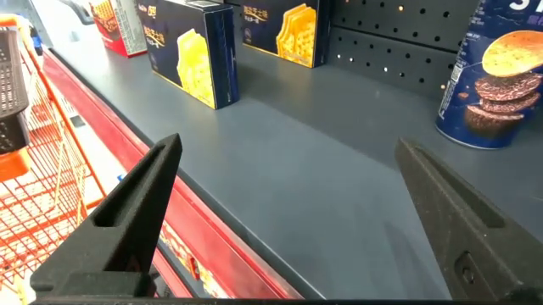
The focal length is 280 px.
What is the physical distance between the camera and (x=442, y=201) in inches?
3.56

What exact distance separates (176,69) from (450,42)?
1.118 ft

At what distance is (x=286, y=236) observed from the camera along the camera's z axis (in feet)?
0.67

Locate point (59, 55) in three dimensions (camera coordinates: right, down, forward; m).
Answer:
(-0.367, -0.171, 0.483)

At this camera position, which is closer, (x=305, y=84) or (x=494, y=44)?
(x=494, y=44)

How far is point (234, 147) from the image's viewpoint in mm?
283

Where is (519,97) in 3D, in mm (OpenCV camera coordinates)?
(215, -48, 240)

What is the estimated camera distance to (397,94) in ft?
1.19

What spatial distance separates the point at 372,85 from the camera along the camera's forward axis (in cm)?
38.5

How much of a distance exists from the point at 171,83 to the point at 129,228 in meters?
0.35

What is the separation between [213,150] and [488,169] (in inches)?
10.24

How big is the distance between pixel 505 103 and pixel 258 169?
0.747ft

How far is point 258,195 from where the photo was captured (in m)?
0.23

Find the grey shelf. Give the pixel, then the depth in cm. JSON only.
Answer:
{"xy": [321, 177], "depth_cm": 25.0}

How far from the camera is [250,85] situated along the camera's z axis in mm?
390

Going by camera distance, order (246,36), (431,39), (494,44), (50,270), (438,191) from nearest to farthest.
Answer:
1. (50,270)
2. (438,191)
3. (494,44)
4. (431,39)
5. (246,36)

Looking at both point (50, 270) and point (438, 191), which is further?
point (438, 191)

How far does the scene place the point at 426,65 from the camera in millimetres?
360
